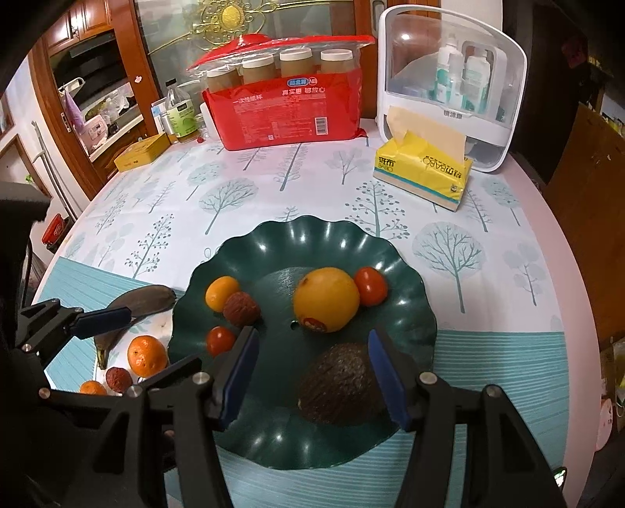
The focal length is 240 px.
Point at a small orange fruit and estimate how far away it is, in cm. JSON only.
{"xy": [146, 353], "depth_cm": 17.6}
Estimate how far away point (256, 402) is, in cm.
17.6
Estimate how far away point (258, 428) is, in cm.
15.8
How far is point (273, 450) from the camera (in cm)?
14.1
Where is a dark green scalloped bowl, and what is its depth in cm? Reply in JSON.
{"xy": [268, 260], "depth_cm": 25.7}
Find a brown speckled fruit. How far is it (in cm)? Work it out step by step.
Pixel: (241, 311)
Opposite edges: (228, 297), (253, 322)
Span in pixels = √((253 − 228)² + (322 − 297)²) = 35 px
Actual span ≈ 3.1 cm
Depth = focal length × actual span / span in pixels = 240 × 3.1 / 35 = 21.3 cm
